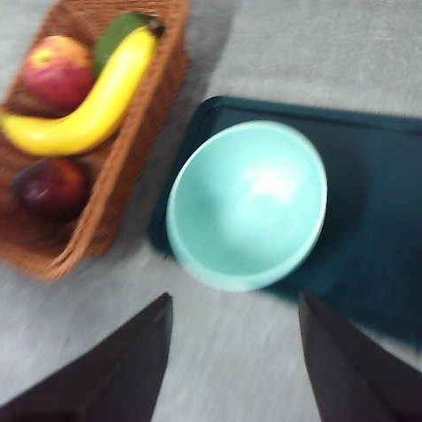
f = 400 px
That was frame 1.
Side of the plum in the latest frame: left.
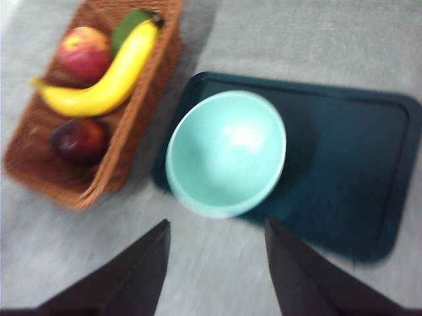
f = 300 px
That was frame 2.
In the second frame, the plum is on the left.
